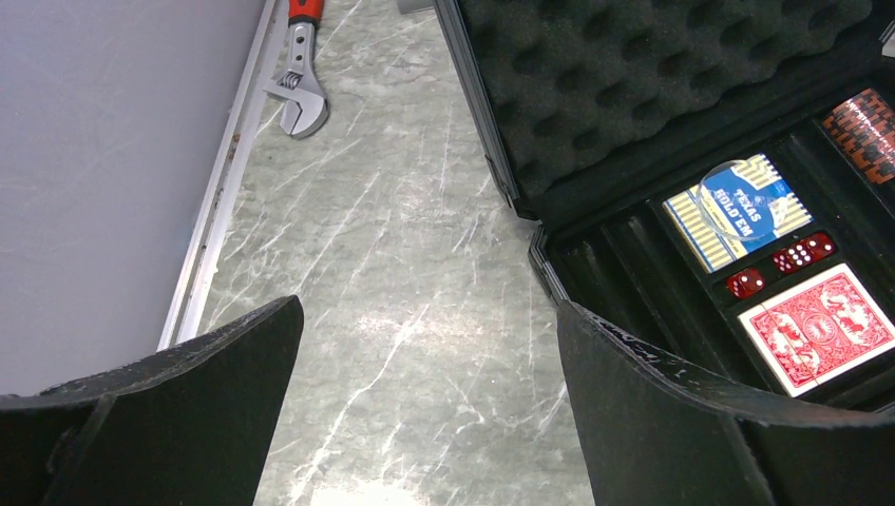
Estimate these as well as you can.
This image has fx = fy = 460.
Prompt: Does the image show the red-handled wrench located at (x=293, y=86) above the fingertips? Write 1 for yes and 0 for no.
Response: 1

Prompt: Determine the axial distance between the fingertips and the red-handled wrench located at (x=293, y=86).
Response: 12.8 inches

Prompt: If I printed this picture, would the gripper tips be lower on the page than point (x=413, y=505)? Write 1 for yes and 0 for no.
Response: 0

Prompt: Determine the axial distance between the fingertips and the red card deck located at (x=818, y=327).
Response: 3.5 inches

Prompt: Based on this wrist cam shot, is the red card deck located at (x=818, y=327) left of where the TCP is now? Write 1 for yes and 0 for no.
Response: 0

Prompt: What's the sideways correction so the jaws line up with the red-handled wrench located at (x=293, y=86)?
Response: 5.7 inches left

